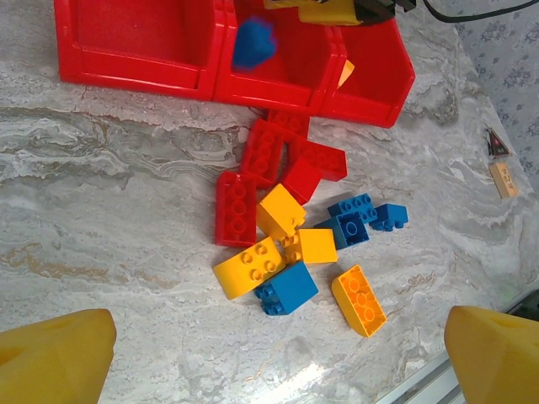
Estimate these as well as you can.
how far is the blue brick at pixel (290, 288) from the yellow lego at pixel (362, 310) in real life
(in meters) 0.090 m
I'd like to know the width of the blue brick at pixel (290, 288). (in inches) 1.3 in
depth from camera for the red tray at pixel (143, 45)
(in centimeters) 31.7 cm
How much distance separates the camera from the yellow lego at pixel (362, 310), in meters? 0.322 m
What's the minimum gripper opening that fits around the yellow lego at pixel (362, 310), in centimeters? 3.7 cm
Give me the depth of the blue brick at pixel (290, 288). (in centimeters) 28.0 cm
